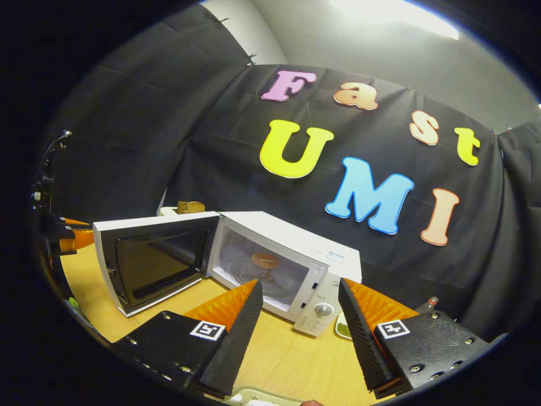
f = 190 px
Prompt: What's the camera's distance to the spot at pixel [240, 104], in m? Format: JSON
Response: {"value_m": 0.965}

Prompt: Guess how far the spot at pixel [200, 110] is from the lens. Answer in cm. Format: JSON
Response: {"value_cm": 94.4}

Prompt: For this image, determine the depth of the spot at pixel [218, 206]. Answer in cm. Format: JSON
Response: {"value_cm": 93.0}

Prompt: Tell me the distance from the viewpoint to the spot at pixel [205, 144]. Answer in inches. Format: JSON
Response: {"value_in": 38.3}

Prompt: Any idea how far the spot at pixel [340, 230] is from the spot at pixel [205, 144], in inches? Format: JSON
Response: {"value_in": 35.4}

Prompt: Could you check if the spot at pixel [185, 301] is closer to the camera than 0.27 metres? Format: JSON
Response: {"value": false}

